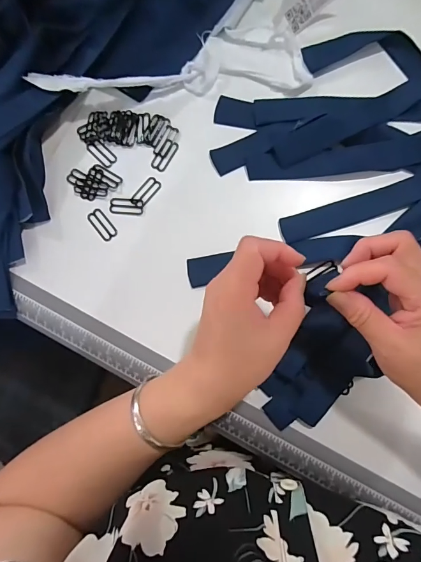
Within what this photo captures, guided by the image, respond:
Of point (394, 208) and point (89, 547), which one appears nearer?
point (89, 547)

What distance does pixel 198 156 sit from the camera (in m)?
0.36

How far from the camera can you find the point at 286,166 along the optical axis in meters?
0.35

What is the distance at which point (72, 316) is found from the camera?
0.35 metres

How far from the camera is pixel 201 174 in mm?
359

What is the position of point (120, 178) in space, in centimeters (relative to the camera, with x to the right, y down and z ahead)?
(-8.7, -10.0, 36.6)

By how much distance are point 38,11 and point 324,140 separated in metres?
0.30

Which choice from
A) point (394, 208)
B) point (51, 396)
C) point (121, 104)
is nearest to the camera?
point (394, 208)

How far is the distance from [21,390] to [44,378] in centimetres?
6.5

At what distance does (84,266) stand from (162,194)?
0.10m

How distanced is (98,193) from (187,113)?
118mm

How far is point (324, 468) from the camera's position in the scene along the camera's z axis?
0.32 metres

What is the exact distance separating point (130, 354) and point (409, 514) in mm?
280

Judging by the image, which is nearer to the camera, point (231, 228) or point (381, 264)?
point (381, 264)

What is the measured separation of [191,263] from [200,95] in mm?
170

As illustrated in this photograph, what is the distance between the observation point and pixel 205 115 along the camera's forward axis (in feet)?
1.20

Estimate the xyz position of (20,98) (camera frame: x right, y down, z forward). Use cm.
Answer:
(-17.7, -17.1, 35.4)

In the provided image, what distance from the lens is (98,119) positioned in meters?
0.37

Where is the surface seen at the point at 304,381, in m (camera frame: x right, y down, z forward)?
(0.082, 0.087, 0.319)

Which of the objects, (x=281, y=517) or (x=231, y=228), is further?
(x=231, y=228)

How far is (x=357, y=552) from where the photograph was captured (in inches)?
9.06

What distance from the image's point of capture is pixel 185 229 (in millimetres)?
356

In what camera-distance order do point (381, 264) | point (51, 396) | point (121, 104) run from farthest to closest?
point (51, 396)
point (121, 104)
point (381, 264)
